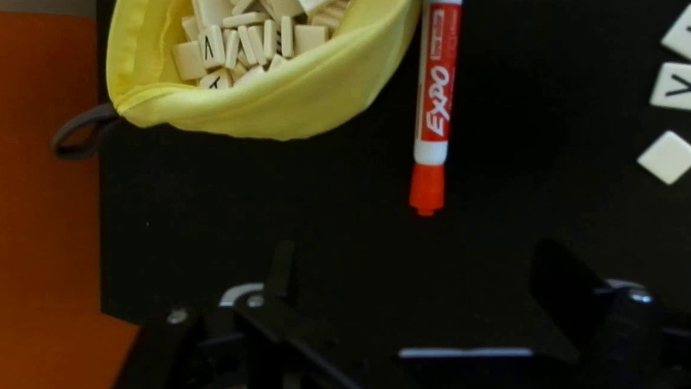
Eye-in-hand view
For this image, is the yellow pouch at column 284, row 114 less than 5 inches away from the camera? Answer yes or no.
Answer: No
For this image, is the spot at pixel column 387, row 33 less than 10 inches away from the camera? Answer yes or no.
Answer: Yes
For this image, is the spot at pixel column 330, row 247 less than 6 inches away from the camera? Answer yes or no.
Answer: No
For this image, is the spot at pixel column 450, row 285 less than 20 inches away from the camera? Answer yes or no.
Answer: Yes
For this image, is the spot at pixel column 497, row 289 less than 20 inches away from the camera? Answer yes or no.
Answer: Yes
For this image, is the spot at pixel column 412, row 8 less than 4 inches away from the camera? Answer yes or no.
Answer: No
